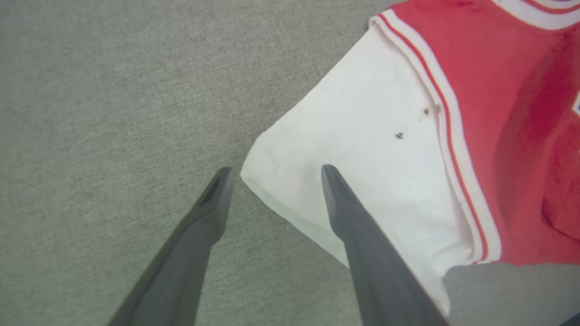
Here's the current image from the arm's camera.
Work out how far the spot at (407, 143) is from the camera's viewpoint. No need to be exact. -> About 5 inches
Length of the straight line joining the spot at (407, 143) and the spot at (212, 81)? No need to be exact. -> About 5 inches
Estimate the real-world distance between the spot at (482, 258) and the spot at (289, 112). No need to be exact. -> About 6 inches
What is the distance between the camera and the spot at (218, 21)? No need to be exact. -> About 5 inches
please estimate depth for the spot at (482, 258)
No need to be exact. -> About 5 inches
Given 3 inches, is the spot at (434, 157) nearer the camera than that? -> No
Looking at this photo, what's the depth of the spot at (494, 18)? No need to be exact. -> About 6 inches
